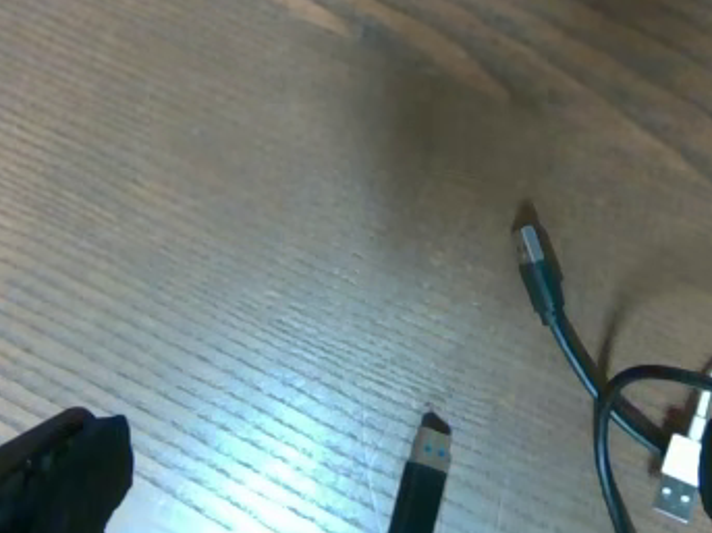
By my estimate, the dark USB plug at (430,449) is 24 cm from the camera.
